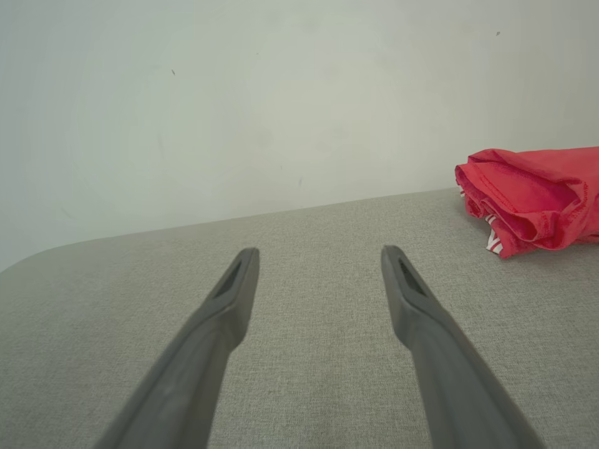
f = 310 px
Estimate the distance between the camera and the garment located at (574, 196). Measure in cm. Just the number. 24.1
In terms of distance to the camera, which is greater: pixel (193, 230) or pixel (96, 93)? pixel (96, 93)
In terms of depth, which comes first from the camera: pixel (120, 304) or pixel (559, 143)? pixel (120, 304)
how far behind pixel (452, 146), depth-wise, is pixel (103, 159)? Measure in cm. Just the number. 13.4
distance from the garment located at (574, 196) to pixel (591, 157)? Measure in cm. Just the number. 8.6
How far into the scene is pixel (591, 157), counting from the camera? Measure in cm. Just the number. 28.3
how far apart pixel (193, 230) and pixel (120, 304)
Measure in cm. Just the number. 17.8
